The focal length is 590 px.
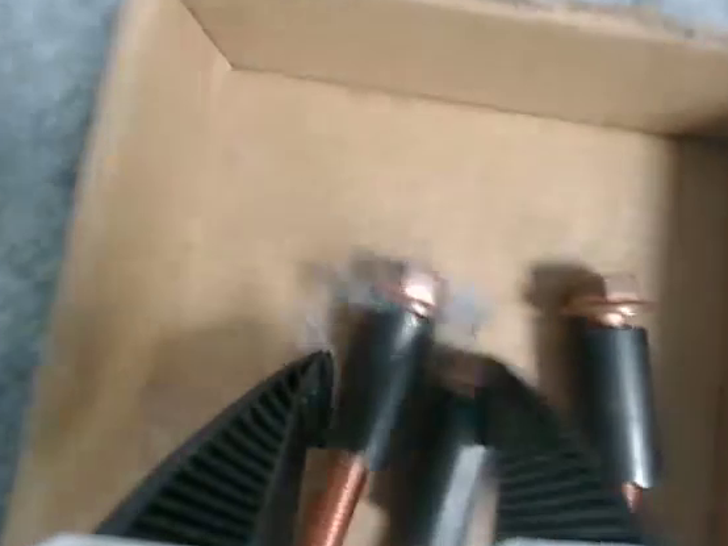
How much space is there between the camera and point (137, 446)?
0.478 feet

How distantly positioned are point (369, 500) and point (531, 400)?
54mm

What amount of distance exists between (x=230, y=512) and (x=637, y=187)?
0.410 ft

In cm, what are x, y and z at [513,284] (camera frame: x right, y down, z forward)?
(3.8, 0.3, 15.0)

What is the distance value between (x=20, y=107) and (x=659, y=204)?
17.1 cm

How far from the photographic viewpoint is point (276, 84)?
158 mm

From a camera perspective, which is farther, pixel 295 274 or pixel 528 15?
pixel 295 274

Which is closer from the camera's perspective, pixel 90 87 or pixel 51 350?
pixel 51 350

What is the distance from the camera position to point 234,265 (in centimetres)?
15.3

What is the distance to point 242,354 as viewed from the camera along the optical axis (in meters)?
0.15

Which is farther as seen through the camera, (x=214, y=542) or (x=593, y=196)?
(x=593, y=196)

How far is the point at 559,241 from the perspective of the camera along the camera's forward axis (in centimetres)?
15.1

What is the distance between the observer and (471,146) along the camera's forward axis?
0.15 meters

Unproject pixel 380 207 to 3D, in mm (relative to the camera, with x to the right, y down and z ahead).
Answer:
(4, -17, 153)

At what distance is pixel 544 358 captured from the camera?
14.7 centimetres

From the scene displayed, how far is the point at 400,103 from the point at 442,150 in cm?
1.7

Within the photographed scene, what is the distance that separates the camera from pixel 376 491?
0.14 metres

